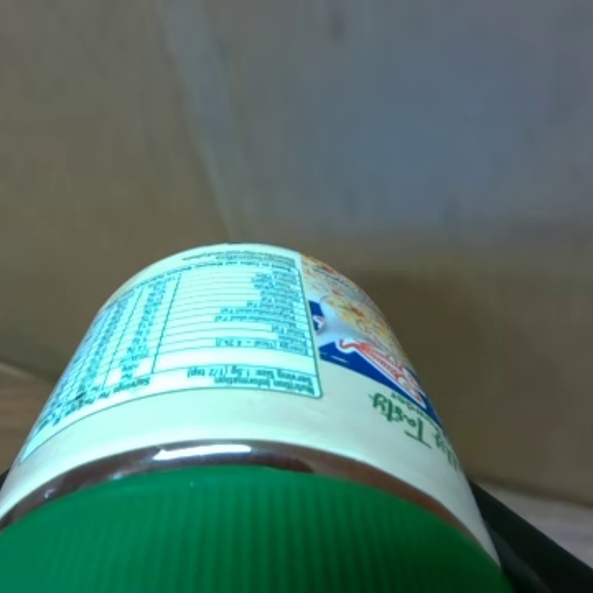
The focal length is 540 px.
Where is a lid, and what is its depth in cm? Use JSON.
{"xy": [233, 527], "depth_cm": 4.8}
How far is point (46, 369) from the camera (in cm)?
34.0
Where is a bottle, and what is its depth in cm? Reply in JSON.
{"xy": [236, 466], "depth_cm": 5.5}
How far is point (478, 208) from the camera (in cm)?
14.2
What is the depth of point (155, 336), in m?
0.078
